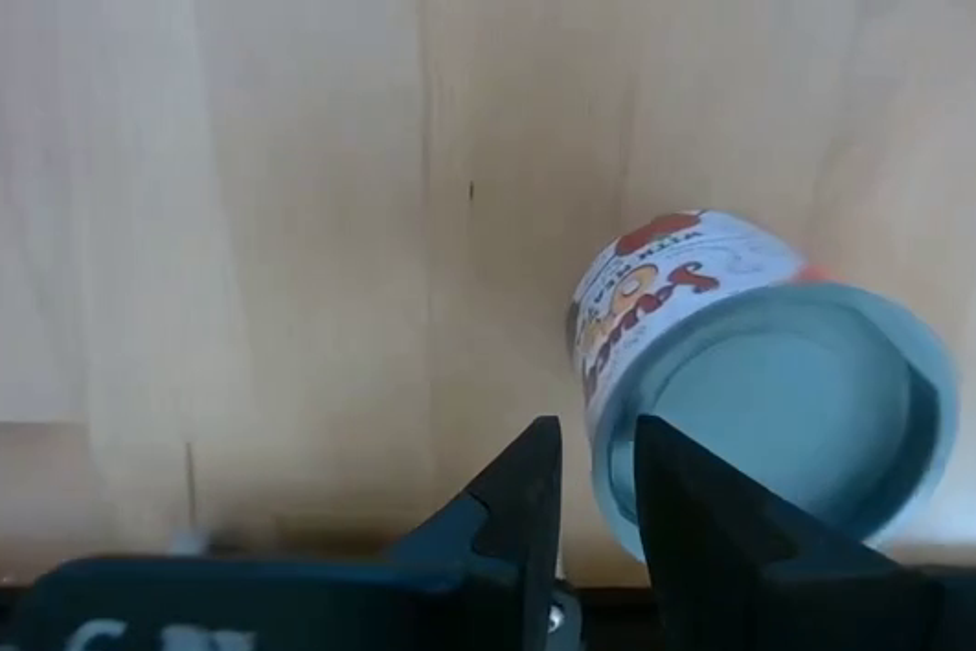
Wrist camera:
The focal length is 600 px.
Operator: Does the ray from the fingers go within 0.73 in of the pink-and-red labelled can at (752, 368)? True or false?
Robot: False
